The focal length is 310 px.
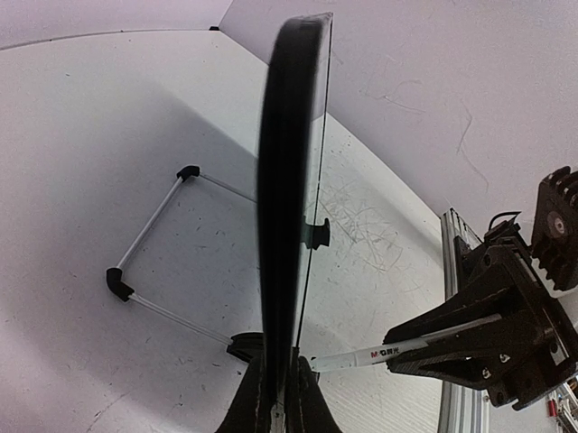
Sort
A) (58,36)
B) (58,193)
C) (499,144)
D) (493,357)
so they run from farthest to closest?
1. (499,144)
2. (58,36)
3. (58,193)
4. (493,357)

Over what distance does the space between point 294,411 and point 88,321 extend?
0.559 feet

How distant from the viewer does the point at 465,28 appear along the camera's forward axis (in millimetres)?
486

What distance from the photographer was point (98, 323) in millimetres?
173

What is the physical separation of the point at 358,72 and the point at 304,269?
51.0 centimetres

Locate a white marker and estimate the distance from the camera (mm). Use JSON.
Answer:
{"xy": [379, 356], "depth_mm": 145}

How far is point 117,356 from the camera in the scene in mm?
167

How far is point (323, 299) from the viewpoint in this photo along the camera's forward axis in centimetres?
30.1

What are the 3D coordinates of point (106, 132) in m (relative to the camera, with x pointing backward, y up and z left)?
(-0.281, 0.083, 0.184)

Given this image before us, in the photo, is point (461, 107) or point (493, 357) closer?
point (493, 357)

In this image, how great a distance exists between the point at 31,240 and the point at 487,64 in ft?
2.537

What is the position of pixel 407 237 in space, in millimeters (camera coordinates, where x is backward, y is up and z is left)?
(-496, -46, -216)

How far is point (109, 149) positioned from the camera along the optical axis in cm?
27.1

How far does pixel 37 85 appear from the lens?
25.9 centimetres

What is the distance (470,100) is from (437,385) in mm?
558

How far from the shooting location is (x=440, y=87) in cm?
56.7

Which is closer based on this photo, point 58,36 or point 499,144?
point 58,36

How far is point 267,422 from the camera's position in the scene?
63mm
